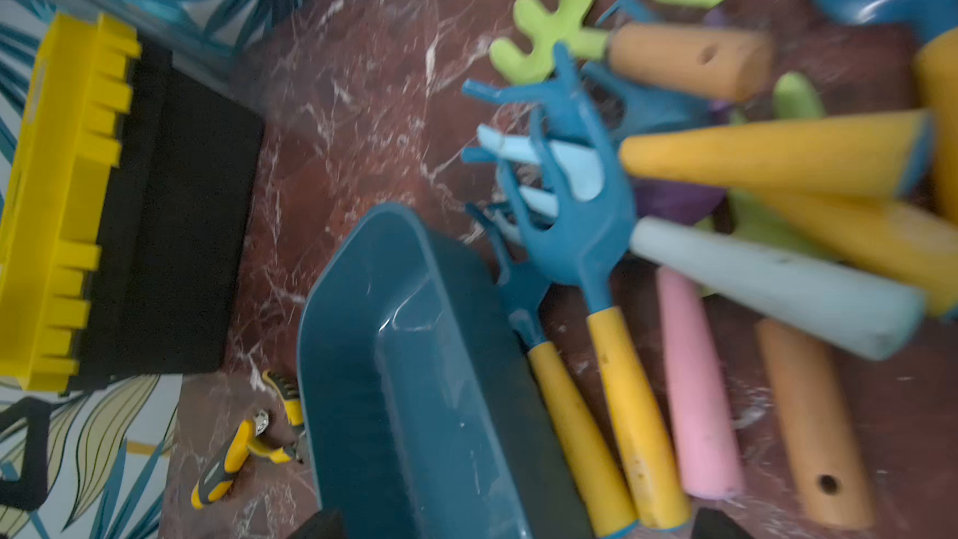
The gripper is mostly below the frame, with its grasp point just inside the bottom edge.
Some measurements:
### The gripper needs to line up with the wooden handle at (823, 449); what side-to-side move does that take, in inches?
right by 5 inches

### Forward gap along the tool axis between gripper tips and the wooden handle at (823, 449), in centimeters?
roughly 5 centimeters

